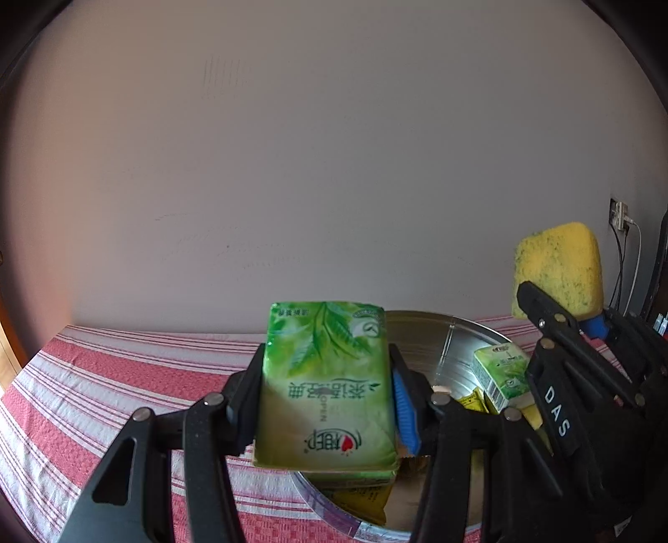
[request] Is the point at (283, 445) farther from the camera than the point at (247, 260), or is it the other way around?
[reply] The point at (247, 260).
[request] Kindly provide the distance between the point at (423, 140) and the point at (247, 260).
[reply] ~357 mm.
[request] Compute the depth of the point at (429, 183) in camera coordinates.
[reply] ~378 mm.
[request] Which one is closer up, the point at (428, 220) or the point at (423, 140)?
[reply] The point at (423, 140).
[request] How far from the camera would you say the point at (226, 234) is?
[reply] ~390 mm.
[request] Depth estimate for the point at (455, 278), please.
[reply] ~449 mm.
